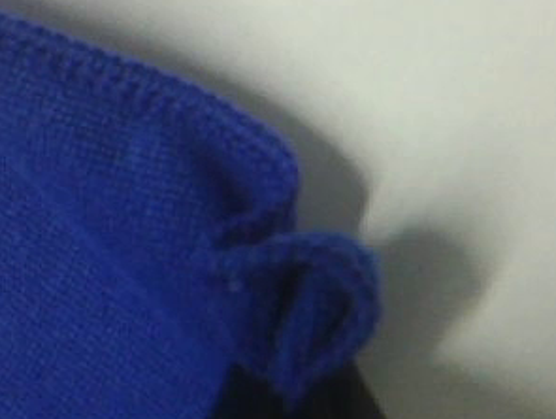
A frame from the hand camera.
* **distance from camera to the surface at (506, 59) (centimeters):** 13.2
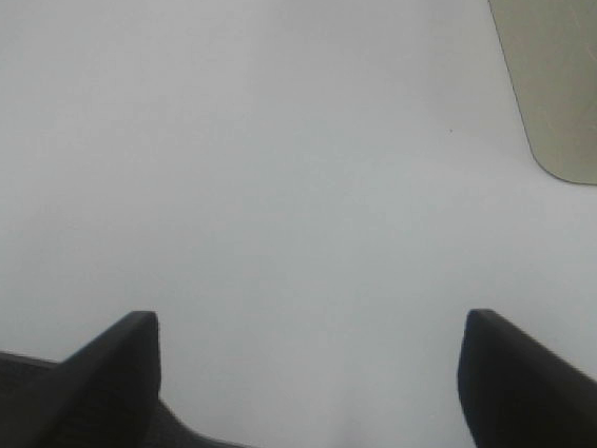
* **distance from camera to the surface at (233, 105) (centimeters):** 43.8
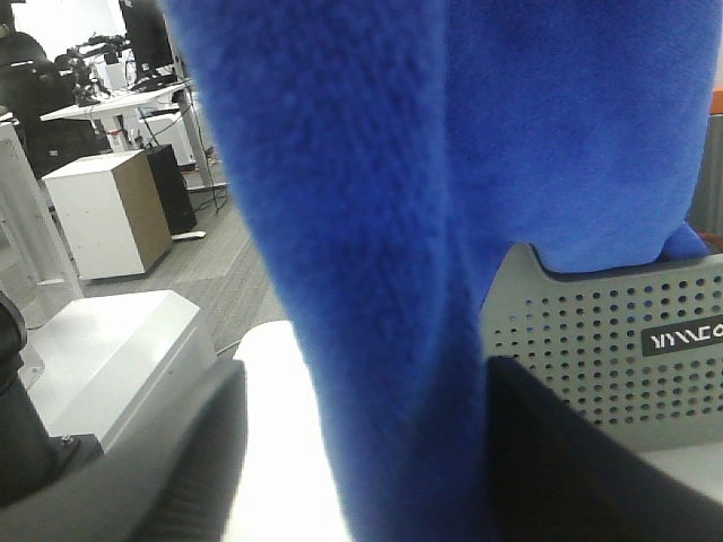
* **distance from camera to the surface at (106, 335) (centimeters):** 129.9
